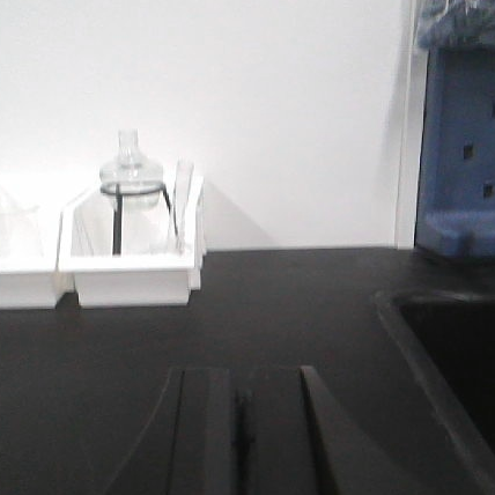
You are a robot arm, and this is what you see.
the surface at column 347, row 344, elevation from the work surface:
0.0 in.
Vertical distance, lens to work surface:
10.8 in.
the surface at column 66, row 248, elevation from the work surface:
2.9 in.
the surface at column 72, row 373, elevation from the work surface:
0.0 in.
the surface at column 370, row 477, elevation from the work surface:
8.7 in.
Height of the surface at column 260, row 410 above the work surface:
8.5 in.
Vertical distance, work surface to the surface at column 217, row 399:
8.6 in.
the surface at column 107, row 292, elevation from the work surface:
0.7 in.
